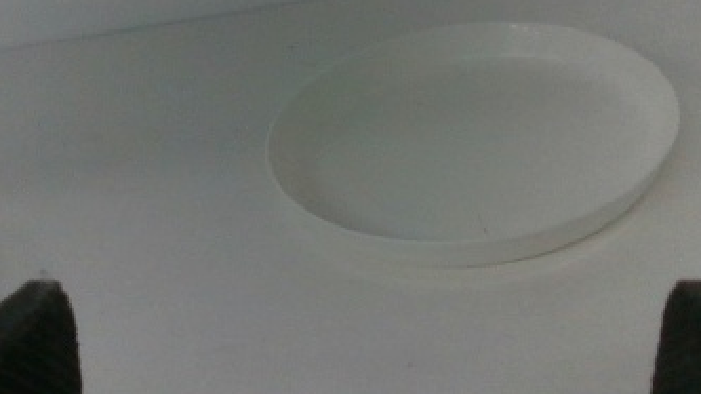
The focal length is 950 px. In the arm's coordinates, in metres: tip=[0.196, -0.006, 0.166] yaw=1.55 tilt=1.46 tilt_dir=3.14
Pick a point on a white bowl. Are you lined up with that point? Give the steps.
White bowl: at (476, 135)
Going straight down, the gripper lands: below the image
Offset right in the image: about 0.045 m
Offset up in the image: about 0.306 m
Image right, in the arm's axes = (cos(yaw), sin(yaw)) = (cos(1.55), sin(1.55)) = (0.021, 1.000)
Image up, in the arm's axes = (-sin(yaw), cos(yaw)) = (-1.000, 0.021)
Move = offset right * image right + offset up * image up = 0.045 * (0.021, 1.000) + 0.306 * (-1.000, 0.021) = (-0.305, 0.051) m
New position = tip + move = (0.196, -0.006) + (-0.305, 0.051) = (-0.109, 0.045) m
Distance to move = sqrt((-0.305)^2 + 0.051^2) = 0.309 m
Lined up (within 0.02 m)? 0.309 >= 0.02, so no
